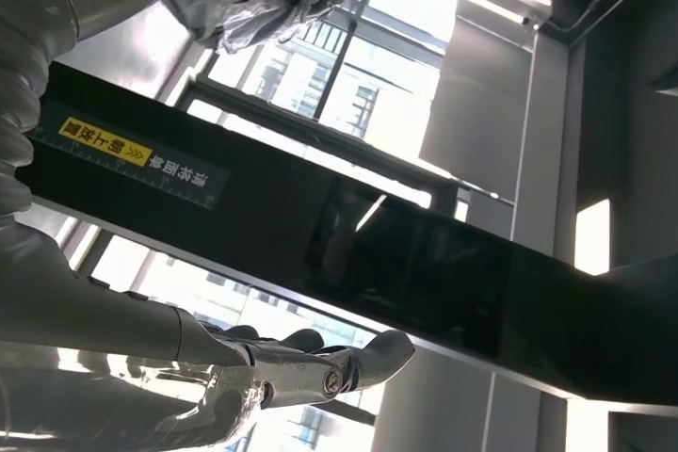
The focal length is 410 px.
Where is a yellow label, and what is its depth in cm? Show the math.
Location: (113, 145)
Edges: (63, 124), (147, 159)
Apparent size = √((147 − 63)² + (159 − 124)²) = 91 px
True size ≈ 8.7 cm
Depth = focal length × true size ÷ apparent size = 410 × 8.7 ÷ 91 = 39.2 cm
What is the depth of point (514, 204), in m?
3.22
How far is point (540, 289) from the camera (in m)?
0.46
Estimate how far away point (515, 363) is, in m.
0.43
